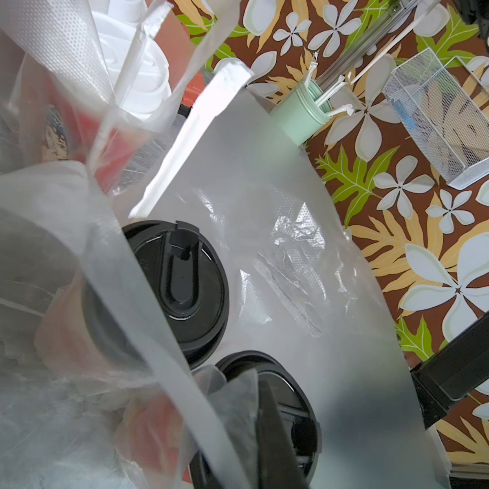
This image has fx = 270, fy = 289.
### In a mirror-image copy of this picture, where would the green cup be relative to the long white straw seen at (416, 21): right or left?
right

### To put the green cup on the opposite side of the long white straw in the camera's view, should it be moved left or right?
right

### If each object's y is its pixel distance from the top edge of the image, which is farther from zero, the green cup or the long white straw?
the green cup

